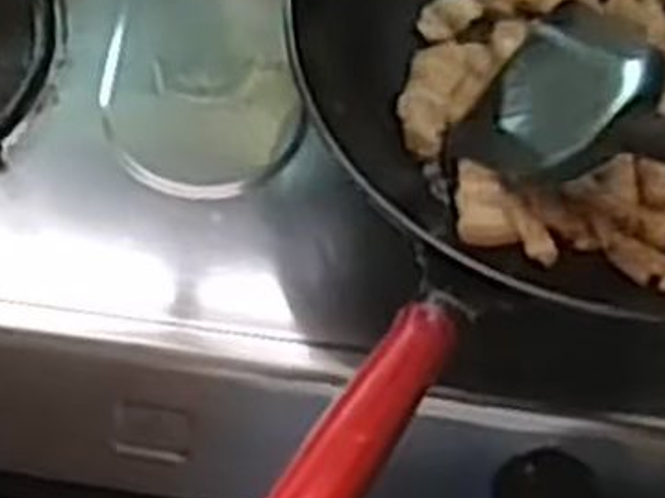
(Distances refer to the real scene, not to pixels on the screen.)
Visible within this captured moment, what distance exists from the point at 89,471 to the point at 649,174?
1.081ft

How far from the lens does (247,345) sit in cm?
75.8

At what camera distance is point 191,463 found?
0.75 m

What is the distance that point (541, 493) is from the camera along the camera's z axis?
73.2cm

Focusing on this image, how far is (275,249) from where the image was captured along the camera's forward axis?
763 mm

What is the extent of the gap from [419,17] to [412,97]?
0.204 feet

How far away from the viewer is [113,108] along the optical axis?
781 millimetres

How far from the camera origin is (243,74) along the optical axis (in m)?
0.80

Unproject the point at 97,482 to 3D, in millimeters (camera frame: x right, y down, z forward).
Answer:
(-128, 128, 752)

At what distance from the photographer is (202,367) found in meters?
0.75

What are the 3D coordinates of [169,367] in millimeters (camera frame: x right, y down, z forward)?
(-88, 64, 747)

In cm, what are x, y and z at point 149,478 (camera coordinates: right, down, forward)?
(-9.9, 12.5, 75.1)

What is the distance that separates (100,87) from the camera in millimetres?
787

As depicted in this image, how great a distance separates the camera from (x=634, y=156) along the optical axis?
0.74 metres

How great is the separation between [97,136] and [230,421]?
0.17 m
